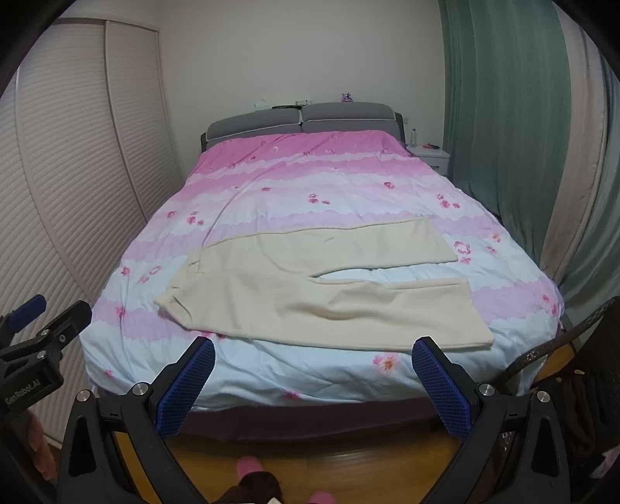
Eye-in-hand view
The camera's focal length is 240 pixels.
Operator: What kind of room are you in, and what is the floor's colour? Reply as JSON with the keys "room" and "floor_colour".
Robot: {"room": "bedroom", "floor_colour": "brown"}
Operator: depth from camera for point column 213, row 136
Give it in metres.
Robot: Around 1.84 meters.
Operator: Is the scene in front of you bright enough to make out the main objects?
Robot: Yes, the indoor lighting is a little dim, but the main objects are clear.
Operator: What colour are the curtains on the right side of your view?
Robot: Green and beige
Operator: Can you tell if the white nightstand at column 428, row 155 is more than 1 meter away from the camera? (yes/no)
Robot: Yes.
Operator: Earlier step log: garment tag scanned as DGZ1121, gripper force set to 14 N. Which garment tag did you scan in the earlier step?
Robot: The garment tag I scanned was DGZ1121.
